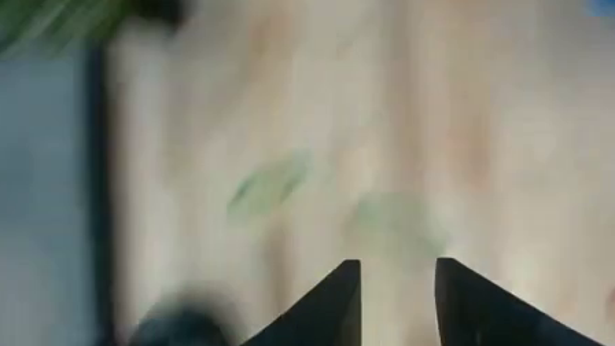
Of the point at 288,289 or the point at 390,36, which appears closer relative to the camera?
the point at 390,36

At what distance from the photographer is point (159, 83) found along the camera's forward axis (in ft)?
1.552

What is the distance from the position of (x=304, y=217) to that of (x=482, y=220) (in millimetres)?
143

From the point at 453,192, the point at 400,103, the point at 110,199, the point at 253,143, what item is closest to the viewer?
the point at 453,192

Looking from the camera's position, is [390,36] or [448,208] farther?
[390,36]

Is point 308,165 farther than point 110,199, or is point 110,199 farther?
point 110,199

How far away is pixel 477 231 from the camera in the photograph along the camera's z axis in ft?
0.942

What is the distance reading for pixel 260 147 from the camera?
1.299 ft

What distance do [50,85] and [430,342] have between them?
20.20 inches

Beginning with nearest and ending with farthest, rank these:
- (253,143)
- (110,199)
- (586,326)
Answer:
(586,326)
(253,143)
(110,199)

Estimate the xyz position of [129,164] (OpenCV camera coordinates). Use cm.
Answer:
(-18.3, -0.8, 48.9)

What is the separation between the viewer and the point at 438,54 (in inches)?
12.34

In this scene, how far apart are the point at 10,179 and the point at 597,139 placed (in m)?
0.643

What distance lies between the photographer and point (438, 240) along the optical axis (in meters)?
0.301

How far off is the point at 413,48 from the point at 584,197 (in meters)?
0.156

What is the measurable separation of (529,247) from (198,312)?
11.73 inches

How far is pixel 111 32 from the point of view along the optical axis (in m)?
0.425

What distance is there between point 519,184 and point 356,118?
13.2 cm

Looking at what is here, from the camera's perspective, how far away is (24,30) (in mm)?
340

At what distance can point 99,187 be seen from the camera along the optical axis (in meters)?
0.506

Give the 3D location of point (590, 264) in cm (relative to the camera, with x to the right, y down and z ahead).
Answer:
(17.2, 5.5, 24.7)

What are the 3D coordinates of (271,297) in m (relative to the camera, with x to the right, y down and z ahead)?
(-0.030, 0.105, 0.376)

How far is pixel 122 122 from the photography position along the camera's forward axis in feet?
1.644
